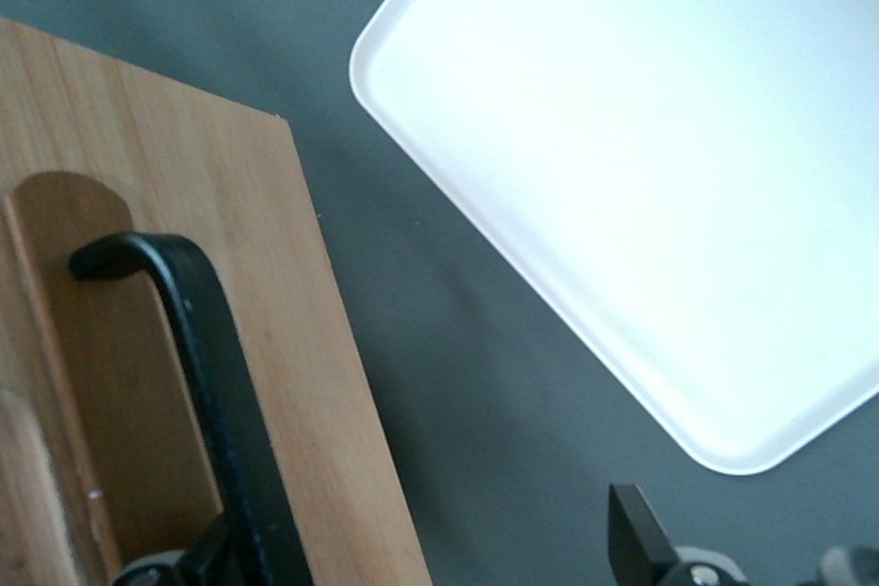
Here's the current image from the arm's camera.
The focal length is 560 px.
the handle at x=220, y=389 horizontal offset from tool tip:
Left 4.3 cm.
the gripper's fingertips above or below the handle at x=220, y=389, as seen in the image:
Below.
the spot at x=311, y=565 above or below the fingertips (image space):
Below.
